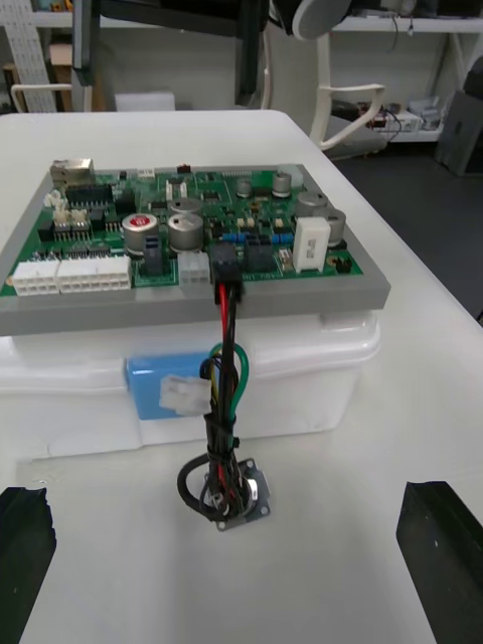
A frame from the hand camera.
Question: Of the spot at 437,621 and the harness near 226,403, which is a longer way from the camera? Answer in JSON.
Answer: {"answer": "harness near 226,403"}

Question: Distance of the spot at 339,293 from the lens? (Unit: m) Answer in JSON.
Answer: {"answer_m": 0.19}

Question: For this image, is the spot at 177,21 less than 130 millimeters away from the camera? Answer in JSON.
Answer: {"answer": false}

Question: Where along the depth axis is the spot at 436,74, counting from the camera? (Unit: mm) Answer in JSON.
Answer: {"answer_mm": 3146}

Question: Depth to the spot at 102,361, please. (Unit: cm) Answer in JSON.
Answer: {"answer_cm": 21}

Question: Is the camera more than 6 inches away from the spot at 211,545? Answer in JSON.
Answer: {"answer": true}

